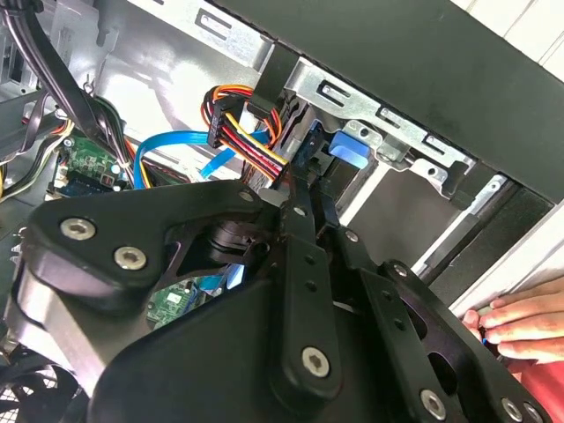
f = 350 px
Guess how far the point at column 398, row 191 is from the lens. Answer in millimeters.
Approx. 245 millimeters
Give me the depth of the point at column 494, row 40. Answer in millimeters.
Approx. 114 millimeters
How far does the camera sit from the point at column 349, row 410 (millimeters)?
Approx. 67 millimeters
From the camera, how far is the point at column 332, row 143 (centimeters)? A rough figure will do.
Approx. 15 centimeters
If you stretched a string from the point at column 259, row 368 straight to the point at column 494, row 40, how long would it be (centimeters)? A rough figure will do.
Approx. 12 centimeters
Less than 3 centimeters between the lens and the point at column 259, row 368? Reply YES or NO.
NO
